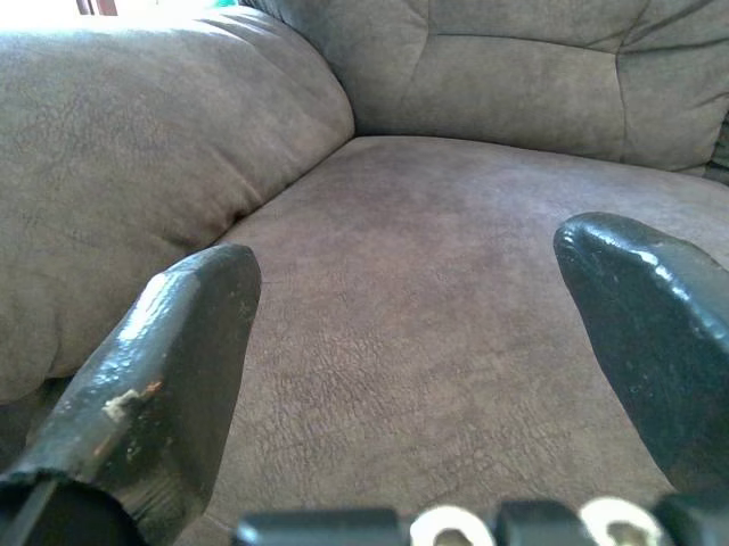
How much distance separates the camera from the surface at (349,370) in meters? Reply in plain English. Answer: The depth is 0.250 metres.
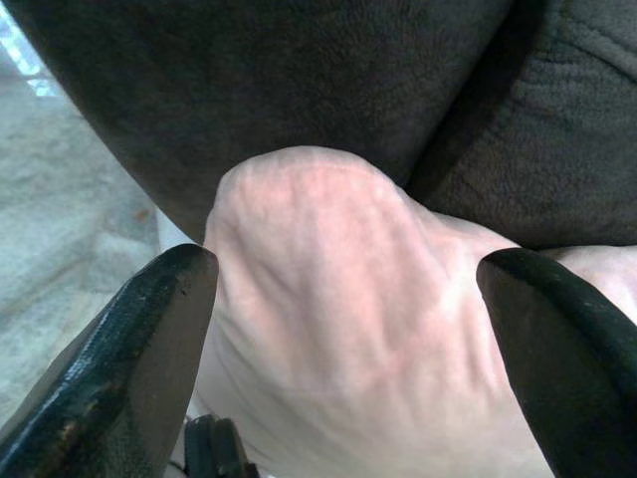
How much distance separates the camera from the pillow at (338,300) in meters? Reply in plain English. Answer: The depth is 0.169 metres.
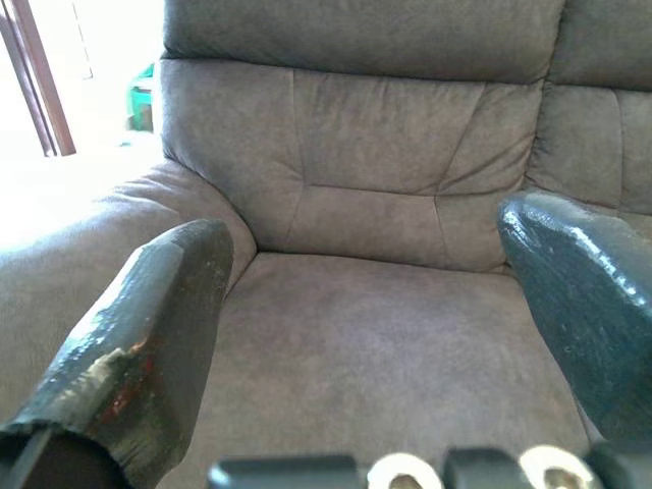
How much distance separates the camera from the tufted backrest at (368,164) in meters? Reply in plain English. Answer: The depth is 0.675 metres.
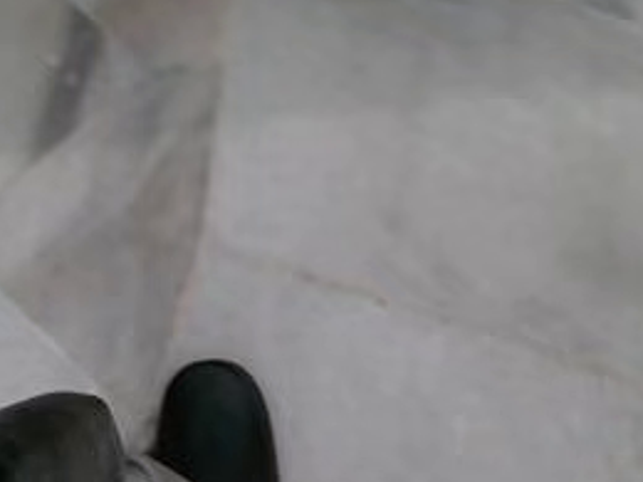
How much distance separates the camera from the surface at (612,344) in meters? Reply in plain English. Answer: The depth is 0.664 metres.
